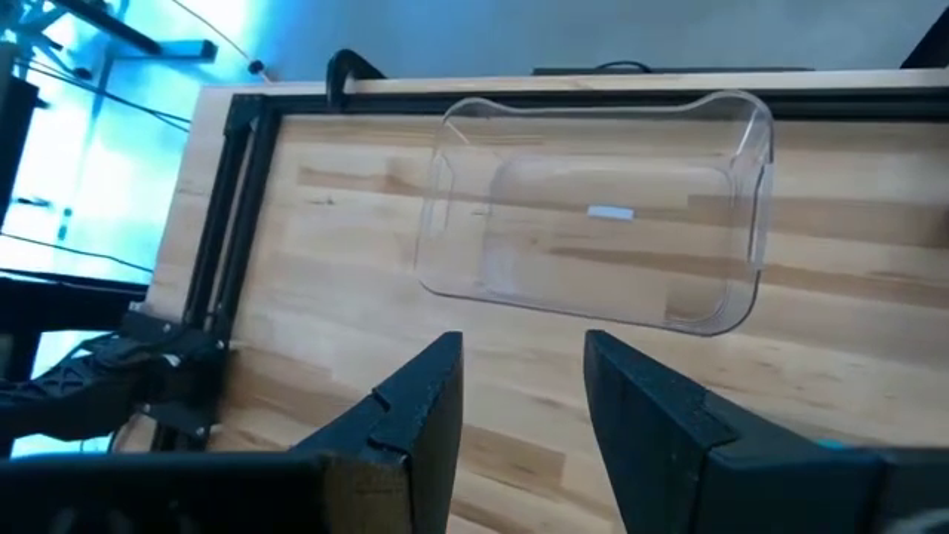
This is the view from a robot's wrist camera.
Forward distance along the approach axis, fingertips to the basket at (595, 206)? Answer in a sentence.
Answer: The forward offset of the basket at (595, 206) from the gripper's fingertips along the gripper's pointing direction is 354 mm.
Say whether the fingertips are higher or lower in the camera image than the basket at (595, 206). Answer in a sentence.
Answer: In the camera image, the fingertips appear lower than the basket at (595, 206).
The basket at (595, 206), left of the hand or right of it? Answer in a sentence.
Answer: The lateral correction needed for the basket at (595, 206) is to the right.
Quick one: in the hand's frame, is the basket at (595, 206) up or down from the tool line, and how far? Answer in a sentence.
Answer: The TCP, moving up or down in the gripper's own frame to center on the basket at (595, 206), needs to go 51 mm down.
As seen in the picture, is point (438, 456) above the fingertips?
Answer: No.
